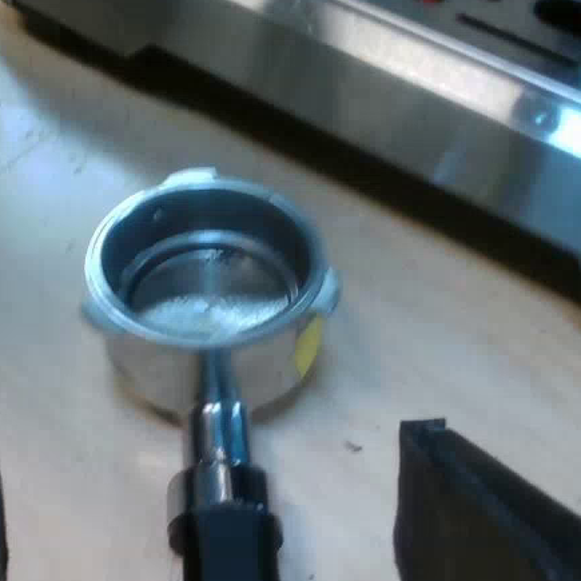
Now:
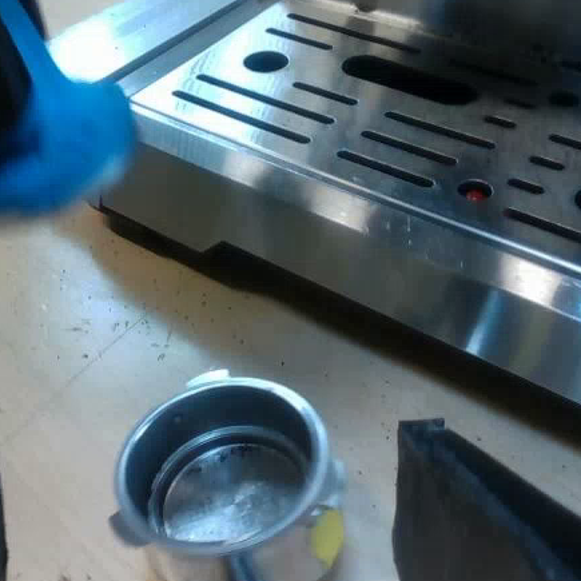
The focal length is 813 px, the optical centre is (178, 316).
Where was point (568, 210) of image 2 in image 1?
[526, 19]
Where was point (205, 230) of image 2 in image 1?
[132, 31]
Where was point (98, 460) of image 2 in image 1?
[7, 273]
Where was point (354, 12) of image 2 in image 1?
out of view
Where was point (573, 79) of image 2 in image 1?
out of view
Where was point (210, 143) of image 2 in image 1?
out of view
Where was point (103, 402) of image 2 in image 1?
[14, 215]
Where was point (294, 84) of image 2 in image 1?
out of view
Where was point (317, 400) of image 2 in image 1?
hidden
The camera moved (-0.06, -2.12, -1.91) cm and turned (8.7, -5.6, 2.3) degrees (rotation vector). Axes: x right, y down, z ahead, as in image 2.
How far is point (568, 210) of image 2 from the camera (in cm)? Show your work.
In image 1: (526, 19)
Lens distortion: small
Corrected for the turn = (526, 19) rotated by (-8.7, 5.6, -2.3) degrees = (596, 127)
Parallax in y = 127 − 210 = -83 px
Pixels from centre = 127 − 316 = -189 px
Depth = (focal length × move down − pixels from centre × move ahead) / parallax = (813 × (-2.12) − (-189) × (-1.91)) / (-83) = (-1723.56 − 360.99) / (-83) = -2084.55 / (-83) = 25.1 cm
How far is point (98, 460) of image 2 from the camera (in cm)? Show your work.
In image 1: (7, 273)
Lens distortion: small
Corrected for the turn = (7, 273) rotated by (-8.7, 5.6, -2.3) degrees = (89, 402)
Parallax in y = 402 − 460 = -58 px
Pixels from centre = 402 − 316 = 86 px
Depth = (focal length × move down − pixels from centre × move ahead) / parallax = (813 × (-2.12) − 86 × (-1.91)) / (-58) = (-1723.56 − (-164.26)) / (-58) = -1559.3 / (-58) = 26.9 cm
